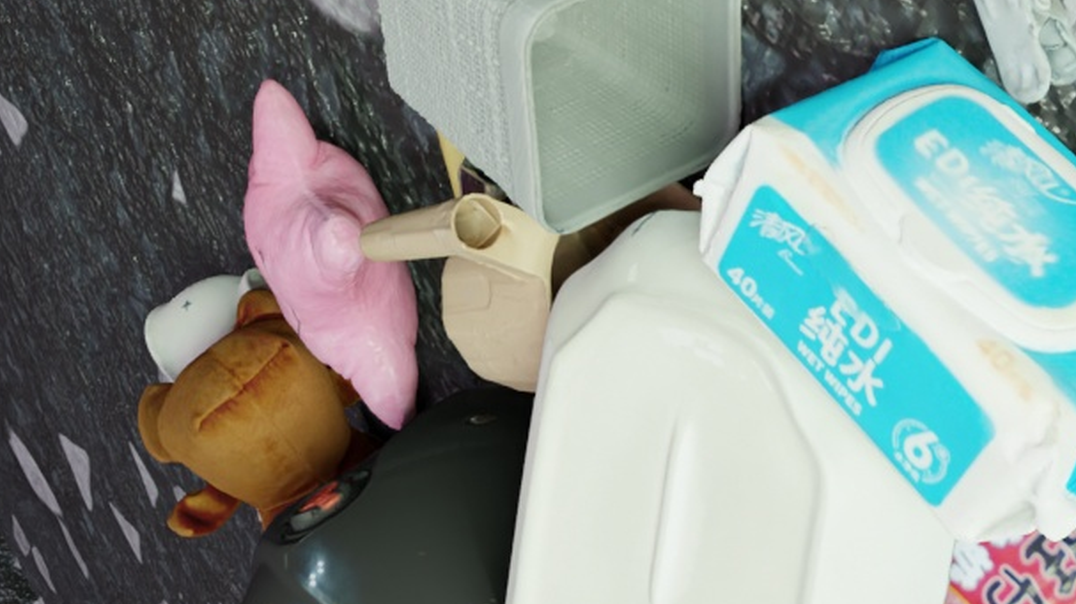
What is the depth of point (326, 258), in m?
0.830
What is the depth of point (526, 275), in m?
0.596
